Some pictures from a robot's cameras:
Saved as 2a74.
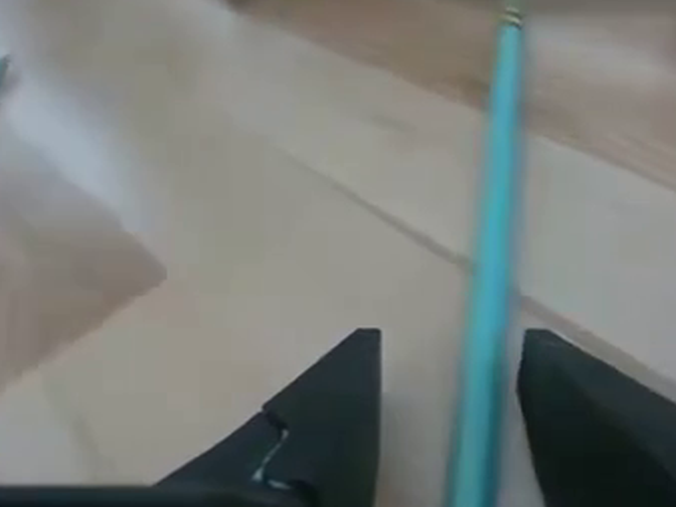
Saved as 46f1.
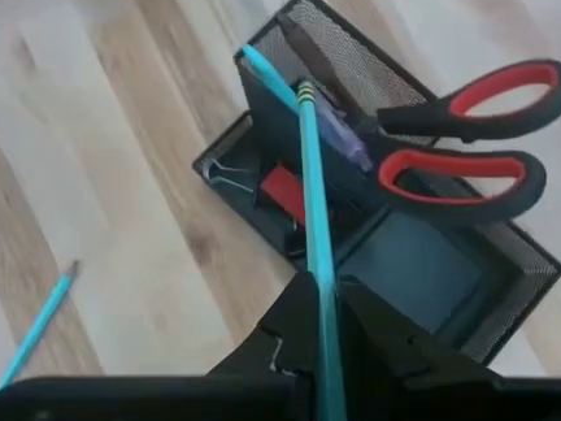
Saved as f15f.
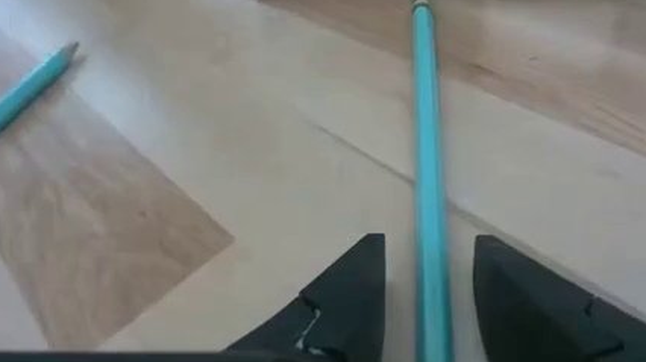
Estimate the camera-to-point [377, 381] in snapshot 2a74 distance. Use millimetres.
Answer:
Roughly 95 millimetres
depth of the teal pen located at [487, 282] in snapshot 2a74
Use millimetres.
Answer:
Roughly 124 millimetres
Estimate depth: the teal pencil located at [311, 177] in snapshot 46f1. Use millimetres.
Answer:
Roughly 144 millimetres
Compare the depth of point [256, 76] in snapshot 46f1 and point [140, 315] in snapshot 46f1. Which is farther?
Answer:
Point [140, 315] in snapshot 46f1
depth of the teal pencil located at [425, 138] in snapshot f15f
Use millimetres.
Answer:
Roughly 117 millimetres
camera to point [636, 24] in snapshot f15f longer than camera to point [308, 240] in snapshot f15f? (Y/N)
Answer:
Y
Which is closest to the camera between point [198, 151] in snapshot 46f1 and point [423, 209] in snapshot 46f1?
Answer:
Point [423, 209] in snapshot 46f1
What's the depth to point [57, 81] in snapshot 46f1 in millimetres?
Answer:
Roughly 317 millimetres
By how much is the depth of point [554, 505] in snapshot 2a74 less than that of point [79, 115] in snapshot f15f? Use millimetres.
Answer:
68 millimetres
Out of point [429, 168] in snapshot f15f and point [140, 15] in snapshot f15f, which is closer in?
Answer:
Point [429, 168] in snapshot f15f
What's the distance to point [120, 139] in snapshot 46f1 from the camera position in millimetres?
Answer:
Roughly 308 millimetres
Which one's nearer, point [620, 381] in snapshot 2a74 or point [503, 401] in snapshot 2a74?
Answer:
Point [620, 381] in snapshot 2a74
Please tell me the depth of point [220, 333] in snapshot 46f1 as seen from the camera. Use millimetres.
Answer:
Roughly 283 millimetres
